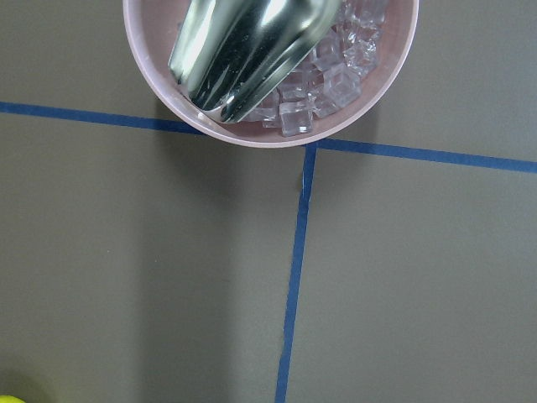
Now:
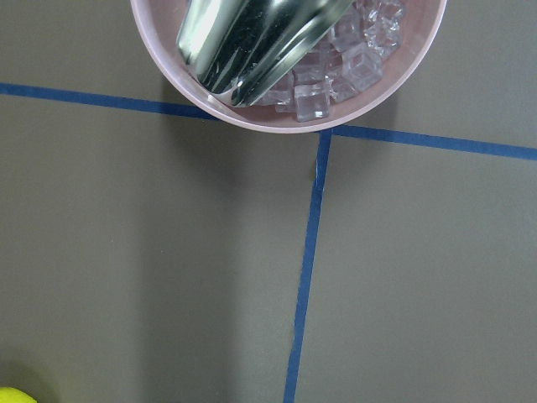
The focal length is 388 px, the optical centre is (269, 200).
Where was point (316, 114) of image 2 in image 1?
[300, 129]
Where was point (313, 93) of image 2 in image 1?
[297, 110]
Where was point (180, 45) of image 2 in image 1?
[172, 67]
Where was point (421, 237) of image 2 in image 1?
[403, 244]
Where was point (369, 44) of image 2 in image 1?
[348, 64]
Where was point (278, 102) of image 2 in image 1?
[264, 119]
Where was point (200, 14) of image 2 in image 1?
[190, 38]
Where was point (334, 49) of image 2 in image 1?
[316, 68]
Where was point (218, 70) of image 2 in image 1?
[208, 89]
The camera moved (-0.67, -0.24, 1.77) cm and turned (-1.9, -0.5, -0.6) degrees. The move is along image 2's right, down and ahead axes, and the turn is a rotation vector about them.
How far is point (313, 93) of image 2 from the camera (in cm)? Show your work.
In image 1: (297, 110)
Lens distortion: small
Corrected for the turn = (297, 110) rotated by (1.9, 0.5, 0.6) degrees = (302, 97)
Parallax in x = 302 − 313 = -11 px
Pixels from centre = 302 − 269 = 33 px
Depth = (focal length × move right − pixels from centre × move ahead) / parallax = (388 × (-0.67) − 33 × 1.77) / (-11) = (-259.96 − 58.41) / (-11) = -318.37 / (-11) = 28.9 cm
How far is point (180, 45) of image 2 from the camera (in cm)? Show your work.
In image 1: (172, 67)
Lens distortion: small
Corrected for the turn = (172, 67) rotated by (1.9, 0.5, 0.6) degrees = (176, 52)
Parallax in y = 52 − 45 = 7 px, too small to triangulate
Estimated depth ≈ 27.6 cm
